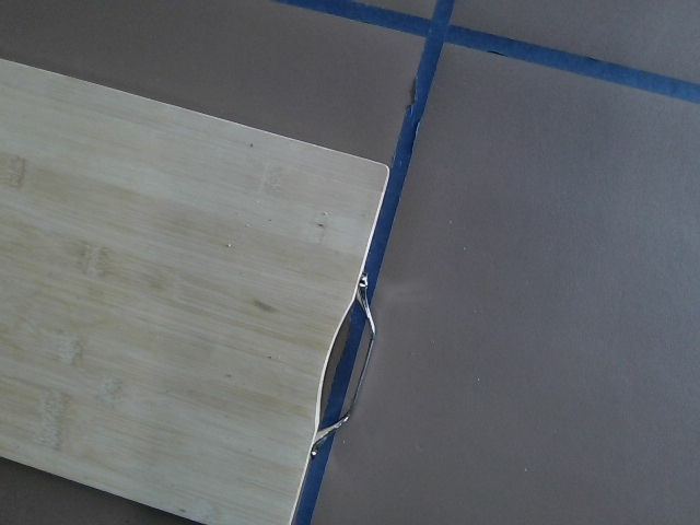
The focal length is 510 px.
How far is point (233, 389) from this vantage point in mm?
310

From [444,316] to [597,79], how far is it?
16.4 cm

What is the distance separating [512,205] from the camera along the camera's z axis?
0.988 ft

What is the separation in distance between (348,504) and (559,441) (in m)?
0.137

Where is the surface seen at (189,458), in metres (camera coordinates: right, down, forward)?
(-0.101, 0.124, 0.316)

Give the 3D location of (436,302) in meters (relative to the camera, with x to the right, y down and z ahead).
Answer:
(0.052, 0.025, 0.308)

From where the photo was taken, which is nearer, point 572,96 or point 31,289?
point 572,96

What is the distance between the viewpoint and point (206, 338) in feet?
1.014

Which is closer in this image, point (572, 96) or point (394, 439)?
point (572, 96)

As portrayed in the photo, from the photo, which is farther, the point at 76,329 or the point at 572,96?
the point at 76,329

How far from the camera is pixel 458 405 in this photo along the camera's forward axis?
1.022 feet

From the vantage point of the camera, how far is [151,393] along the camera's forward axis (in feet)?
1.031

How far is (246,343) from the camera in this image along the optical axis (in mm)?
307

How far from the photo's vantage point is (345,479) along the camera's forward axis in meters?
0.319

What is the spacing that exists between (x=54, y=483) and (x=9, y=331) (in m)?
0.105

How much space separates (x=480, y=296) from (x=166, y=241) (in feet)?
0.634

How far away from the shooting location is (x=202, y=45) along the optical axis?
308mm

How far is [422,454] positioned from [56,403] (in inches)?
9.20

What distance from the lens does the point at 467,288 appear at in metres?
0.306

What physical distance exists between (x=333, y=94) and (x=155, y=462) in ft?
0.831

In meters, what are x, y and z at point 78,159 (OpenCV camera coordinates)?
(-0.167, -0.062, 0.308)
